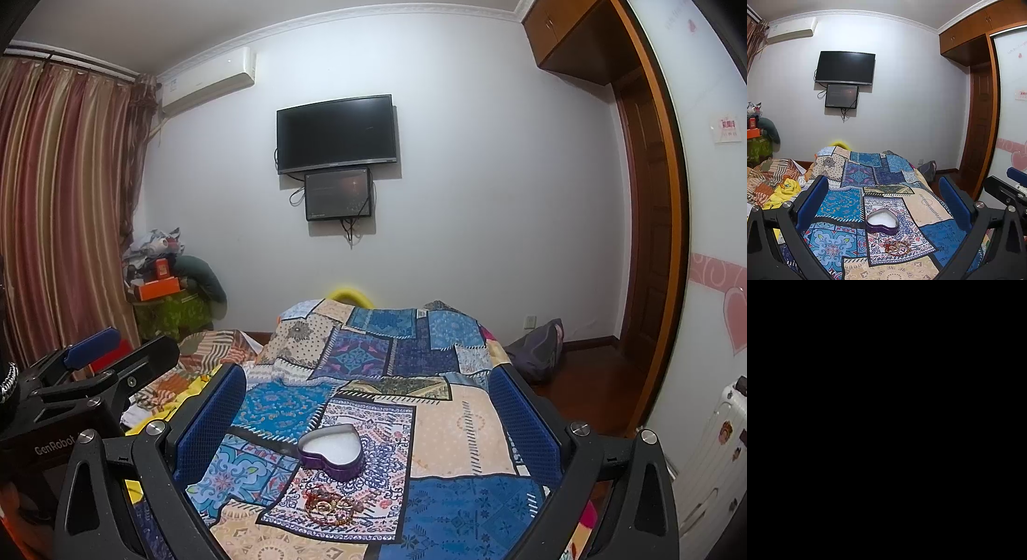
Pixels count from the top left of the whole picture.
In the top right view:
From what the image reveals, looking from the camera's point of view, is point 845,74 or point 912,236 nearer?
point 912,236

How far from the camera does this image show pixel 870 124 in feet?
5.625

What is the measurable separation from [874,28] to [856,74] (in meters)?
0.854

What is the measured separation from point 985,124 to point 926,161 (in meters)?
1.172

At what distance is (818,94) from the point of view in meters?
1.462

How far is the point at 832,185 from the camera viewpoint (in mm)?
651

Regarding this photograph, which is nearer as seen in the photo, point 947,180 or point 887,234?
point 947,180

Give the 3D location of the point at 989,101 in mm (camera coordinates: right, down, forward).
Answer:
(1611, -596, 1540)

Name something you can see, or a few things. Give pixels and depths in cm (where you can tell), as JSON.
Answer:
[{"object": "cluttered stand", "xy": [752, 138]}, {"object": "purple heart-shaped tin", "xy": [882, 221], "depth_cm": 35.8}, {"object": "patchwork bedspread", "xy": [933, 207], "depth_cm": 49.3}, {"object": "wardrobe", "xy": [1025, 103]}, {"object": "door", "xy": [980, 129], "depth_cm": 175.4}]

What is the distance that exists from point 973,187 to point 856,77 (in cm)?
229.7

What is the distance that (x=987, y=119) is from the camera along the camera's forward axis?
159.9 centimetres

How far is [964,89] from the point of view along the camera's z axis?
6.551 feet

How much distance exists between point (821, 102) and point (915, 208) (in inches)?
62.21

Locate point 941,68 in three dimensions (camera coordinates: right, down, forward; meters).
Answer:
(0.901, -1.170, 1.805)

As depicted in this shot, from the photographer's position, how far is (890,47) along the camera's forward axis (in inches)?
60.97

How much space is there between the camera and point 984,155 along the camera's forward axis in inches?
64.74

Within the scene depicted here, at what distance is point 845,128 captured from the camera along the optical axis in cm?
164.6
